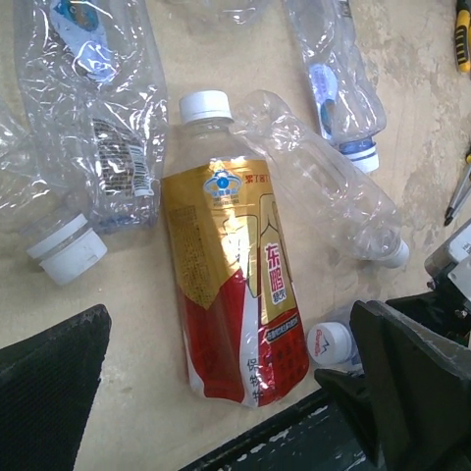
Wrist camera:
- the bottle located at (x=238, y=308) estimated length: 7 inches.
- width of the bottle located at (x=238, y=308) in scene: 3 inches.
